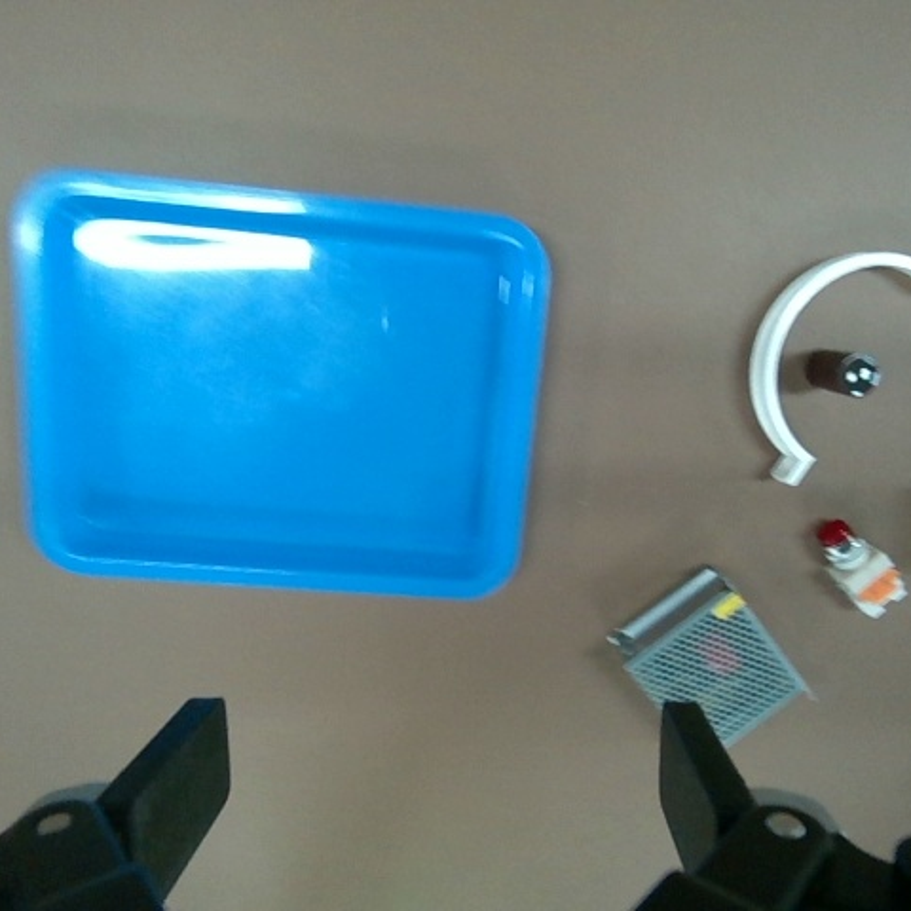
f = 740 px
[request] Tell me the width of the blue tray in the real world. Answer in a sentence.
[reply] The breadth of the blue tray is about 337 mm.
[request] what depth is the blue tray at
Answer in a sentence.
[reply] The distance from the camera to the blue tray comes out to 513 mm.
